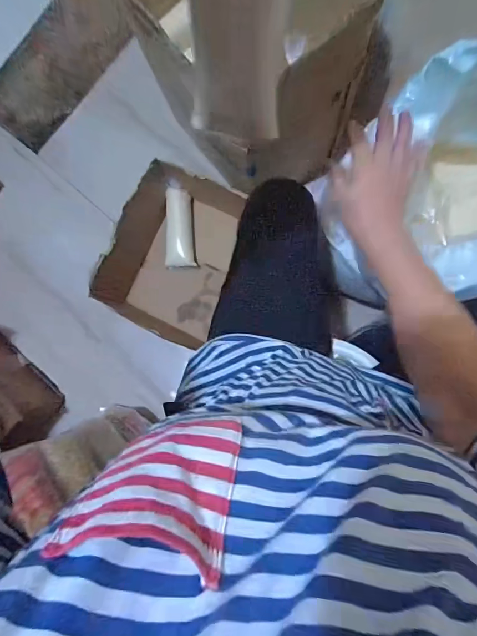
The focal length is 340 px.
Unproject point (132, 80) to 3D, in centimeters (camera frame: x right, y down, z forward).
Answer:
(-31.2, -69.7, 99.3)

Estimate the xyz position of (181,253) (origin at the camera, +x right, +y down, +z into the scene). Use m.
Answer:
(-0.146, -0.164, 0.858)

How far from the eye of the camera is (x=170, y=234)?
85.8 centimetres

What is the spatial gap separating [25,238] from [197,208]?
494 mm

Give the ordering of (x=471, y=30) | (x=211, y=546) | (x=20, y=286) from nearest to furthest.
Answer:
1. (x=211, y=546)
2. (x=471, y=30)
3. (x=20, y=286)

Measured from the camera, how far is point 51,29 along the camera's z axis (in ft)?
2.72

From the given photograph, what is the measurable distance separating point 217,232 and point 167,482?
77.8 centimetres

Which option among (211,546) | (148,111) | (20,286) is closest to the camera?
(211,546)

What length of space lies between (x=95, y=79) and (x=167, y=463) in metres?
1.14

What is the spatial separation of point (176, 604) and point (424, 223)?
66.3 centimetres

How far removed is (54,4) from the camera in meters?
0.80

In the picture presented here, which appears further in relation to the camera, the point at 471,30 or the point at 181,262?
the point at 181,262

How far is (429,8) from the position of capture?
0.57 metres

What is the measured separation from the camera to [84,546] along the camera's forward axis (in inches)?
6.09

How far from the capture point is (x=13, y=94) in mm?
829

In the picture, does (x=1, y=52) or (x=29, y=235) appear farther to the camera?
(x=29, y=235)

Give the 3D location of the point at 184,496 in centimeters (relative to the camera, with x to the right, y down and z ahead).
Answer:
(-2.9, 9.7, 18.3)

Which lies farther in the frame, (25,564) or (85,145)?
(85,145)

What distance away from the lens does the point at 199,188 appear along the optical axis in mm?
881

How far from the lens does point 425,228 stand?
61.8 cm

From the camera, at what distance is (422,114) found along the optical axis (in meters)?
0.47

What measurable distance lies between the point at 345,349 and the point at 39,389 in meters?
0.72

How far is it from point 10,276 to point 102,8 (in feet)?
2.43
